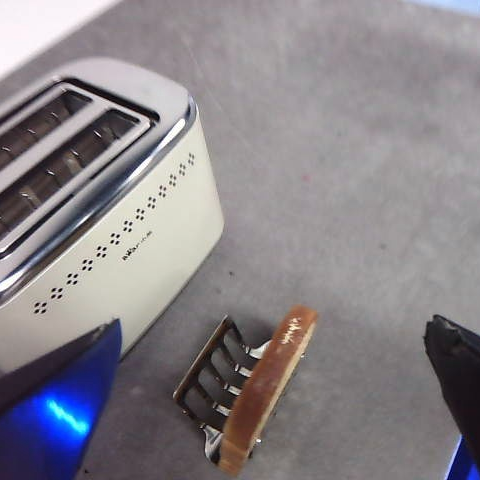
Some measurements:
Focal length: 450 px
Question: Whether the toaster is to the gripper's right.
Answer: No

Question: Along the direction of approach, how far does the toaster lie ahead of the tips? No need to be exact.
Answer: The toaster is 179mm ahead.

